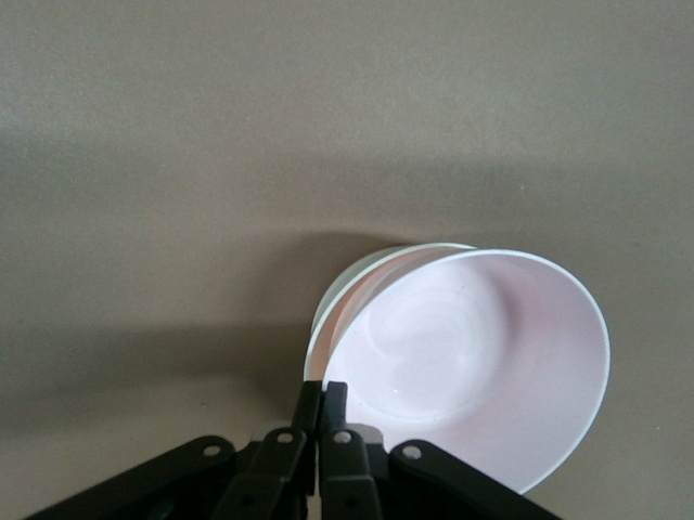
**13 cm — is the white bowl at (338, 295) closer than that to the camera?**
no

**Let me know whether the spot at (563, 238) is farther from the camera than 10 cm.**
yes

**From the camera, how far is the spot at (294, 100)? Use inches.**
It's about 7.2 in away.

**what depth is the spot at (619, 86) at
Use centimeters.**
Somewhere near 21.7 cm.

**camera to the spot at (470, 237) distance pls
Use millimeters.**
The depth is 219 mm.

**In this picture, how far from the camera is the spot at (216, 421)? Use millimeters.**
Around 213 mm.

